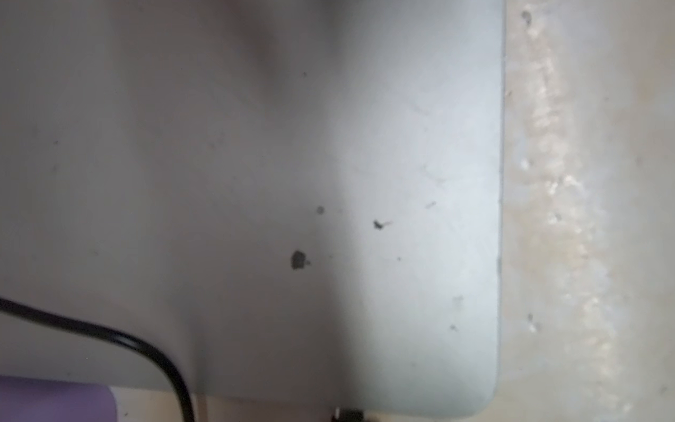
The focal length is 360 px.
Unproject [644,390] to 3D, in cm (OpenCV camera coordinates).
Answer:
(7.2, 3.9, 7.8)

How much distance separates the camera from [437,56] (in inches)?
3.04

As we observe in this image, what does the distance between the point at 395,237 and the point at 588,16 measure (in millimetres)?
63

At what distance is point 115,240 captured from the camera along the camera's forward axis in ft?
0.308

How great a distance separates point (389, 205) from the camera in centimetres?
7.9

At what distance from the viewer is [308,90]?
8.3 cm

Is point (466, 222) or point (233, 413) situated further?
point (233, 413)

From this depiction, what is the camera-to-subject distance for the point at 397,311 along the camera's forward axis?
78mm

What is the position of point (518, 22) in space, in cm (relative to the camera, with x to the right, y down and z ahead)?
(4.2, -4.0, 8.5)

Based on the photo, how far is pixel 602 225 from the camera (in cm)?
8.1

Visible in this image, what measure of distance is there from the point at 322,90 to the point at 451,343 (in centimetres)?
6.0

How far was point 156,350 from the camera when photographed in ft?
0.301

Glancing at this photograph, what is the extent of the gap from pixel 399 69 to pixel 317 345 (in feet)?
0.199

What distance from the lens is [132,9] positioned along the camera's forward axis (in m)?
0.092

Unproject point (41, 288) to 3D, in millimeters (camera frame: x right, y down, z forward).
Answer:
(-82, 20, 99)

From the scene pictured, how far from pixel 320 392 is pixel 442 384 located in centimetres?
2.9

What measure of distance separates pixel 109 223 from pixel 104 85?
3.2 cm

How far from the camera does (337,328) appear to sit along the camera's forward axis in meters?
0.081
